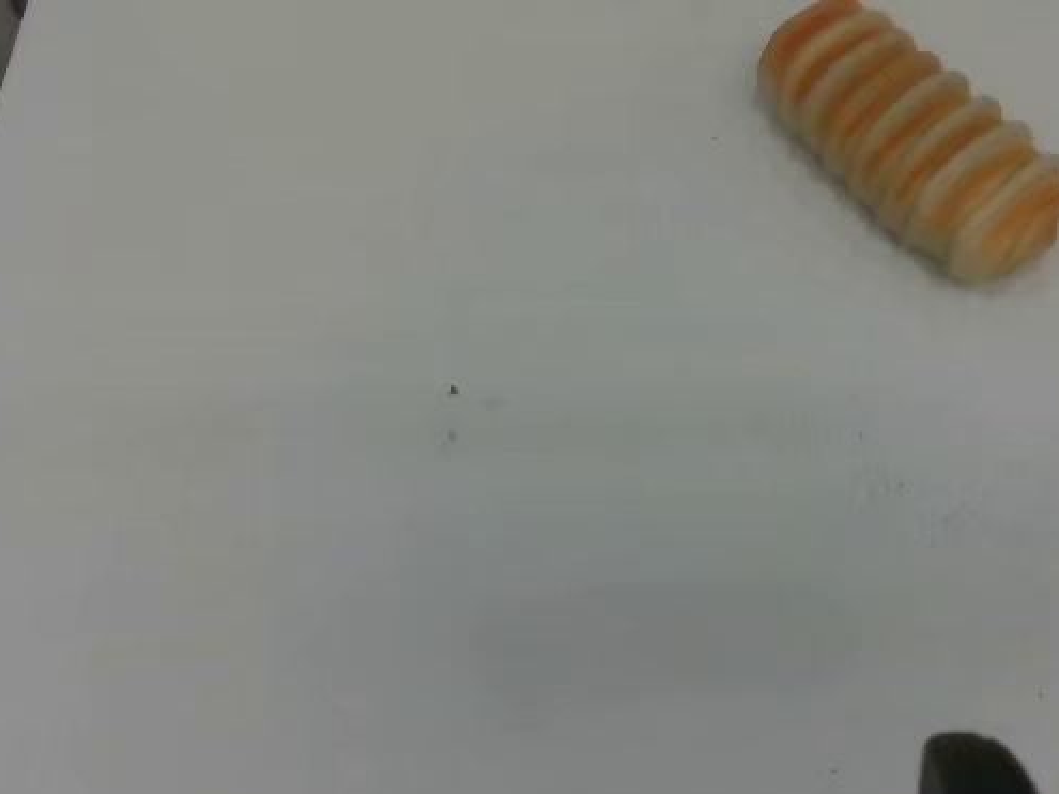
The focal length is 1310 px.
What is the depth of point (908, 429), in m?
0.493
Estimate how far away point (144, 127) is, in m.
0.565
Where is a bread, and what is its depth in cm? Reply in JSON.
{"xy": [955, 180], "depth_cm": 50.1}
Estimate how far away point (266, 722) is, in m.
0.443
